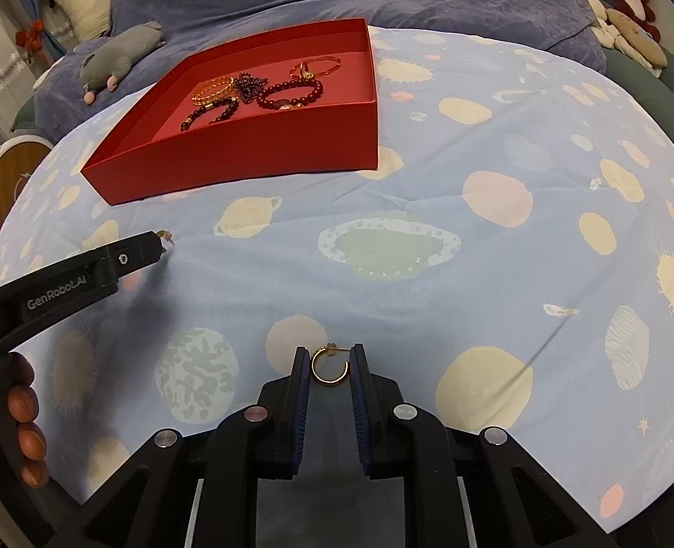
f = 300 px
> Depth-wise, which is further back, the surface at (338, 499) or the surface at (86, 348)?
The surface at (86, 348)
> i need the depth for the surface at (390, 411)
3.1 inches
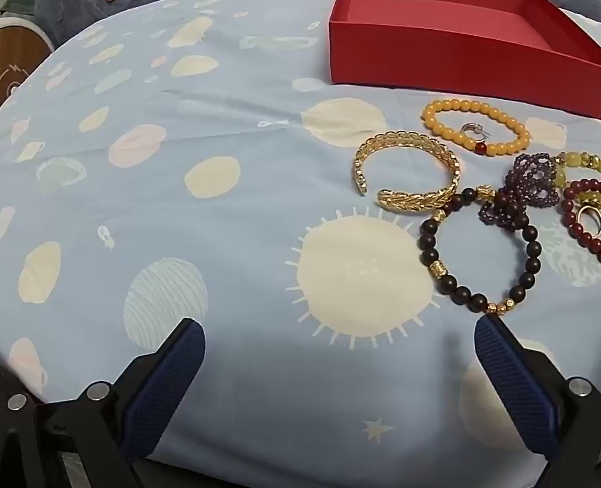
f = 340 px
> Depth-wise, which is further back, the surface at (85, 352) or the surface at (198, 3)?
The surface at (198, 3)
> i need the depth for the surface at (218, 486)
4.5 inches
